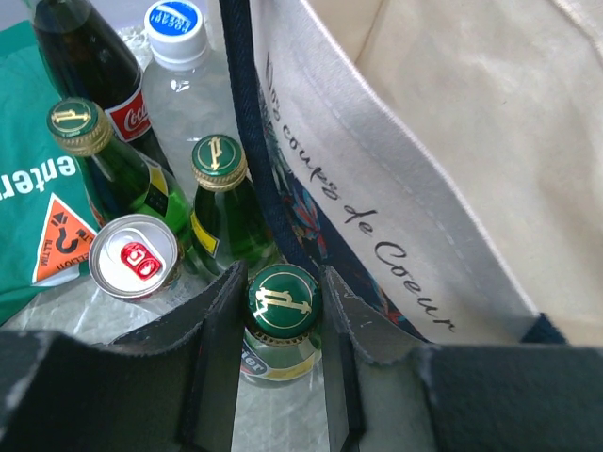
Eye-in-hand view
1. Identify whichever of the can at column 132, row 256 and the spot at column 240, row 250 lies farther from the camera.
The spot at column 240, row 250.
2. Check if the cola bottle at column 95, row 66 is closer to camera than the spot at column 478, row 101. (Y/N)
Y
3. Hey, which is nearer the camera, the spot at column 154, row 242 or the spot at column 470, row 108?
I'd say the spot at column 154, row 242.
